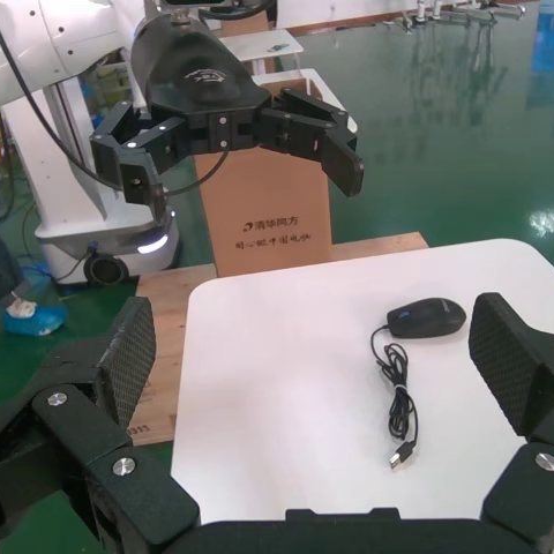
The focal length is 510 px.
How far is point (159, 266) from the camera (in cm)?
219.4
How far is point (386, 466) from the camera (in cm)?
52.6
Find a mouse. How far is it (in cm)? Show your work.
Position in the image: (429, 317)
Endpoints: (425, 299), (427, 337)
Span in the image = √((427 − 425)² + (337 − 299)²) = 38 px
Real span ≈ 5.2 cm
Depth = focal length × real span / span in the image = 510 × 5.2 / 38 = 69.8 cm
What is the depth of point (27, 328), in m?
2.035
